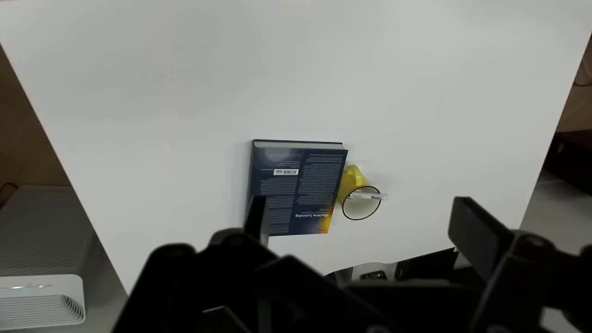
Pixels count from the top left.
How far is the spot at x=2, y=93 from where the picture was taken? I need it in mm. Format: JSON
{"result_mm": 1388}
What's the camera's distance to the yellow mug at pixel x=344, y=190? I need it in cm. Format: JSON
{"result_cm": 78.5}
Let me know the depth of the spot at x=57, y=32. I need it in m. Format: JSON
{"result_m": 0.536}
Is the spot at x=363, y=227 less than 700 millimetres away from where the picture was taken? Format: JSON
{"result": false}
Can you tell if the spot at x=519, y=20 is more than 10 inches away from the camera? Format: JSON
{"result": true}
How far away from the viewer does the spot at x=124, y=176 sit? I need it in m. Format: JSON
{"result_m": 0.687}
